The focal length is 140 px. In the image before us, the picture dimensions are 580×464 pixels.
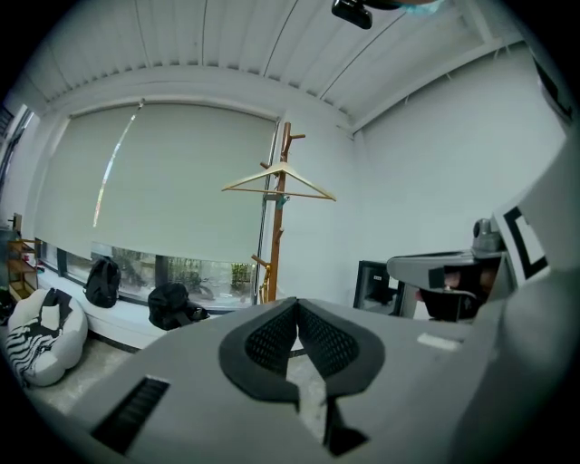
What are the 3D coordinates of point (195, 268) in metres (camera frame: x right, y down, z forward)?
(-0.970, 0.377, 1.195)

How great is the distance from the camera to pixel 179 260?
1.118 metres

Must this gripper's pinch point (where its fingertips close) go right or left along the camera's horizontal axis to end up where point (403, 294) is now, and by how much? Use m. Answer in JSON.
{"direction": "right", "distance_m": 0.696}

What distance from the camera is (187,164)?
1010mm

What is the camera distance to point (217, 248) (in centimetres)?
110.9

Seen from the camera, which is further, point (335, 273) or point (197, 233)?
point (335, 273)

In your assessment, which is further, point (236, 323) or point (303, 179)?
point (303, 179)

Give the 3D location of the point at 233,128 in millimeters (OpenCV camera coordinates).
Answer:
(-613, -1093, 1184)

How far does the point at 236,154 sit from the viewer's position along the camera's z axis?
1.195 metres

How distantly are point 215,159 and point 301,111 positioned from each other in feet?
3.652

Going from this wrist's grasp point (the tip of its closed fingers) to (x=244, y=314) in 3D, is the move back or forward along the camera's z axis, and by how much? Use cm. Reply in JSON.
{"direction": "back", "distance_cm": 3.1}

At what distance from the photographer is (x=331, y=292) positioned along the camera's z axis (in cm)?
128.6

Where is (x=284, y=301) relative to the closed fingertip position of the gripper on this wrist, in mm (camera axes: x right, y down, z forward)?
(-14, 1, -10)

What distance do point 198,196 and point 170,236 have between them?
16.71 inches

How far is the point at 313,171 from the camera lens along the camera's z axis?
128.5 centimetres

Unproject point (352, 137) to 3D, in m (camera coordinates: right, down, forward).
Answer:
(0.858, -1.317, 1.600)

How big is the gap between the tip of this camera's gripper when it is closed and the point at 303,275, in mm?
1108

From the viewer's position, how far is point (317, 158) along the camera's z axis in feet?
4.336

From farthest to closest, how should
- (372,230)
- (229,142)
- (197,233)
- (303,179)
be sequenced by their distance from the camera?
(372,230)
(229,142)
(197,233)
(303,179)

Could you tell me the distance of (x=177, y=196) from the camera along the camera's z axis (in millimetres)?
977

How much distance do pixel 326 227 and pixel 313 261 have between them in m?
0.356

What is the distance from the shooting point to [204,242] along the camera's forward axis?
41.90 inches

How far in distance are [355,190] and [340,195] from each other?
28.2 centimetres

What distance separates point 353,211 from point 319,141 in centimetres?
87.9

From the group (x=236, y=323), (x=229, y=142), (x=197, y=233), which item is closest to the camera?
(x=236, y=323)

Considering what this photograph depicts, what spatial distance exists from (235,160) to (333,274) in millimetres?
1484

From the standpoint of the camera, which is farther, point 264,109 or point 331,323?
point 264,109
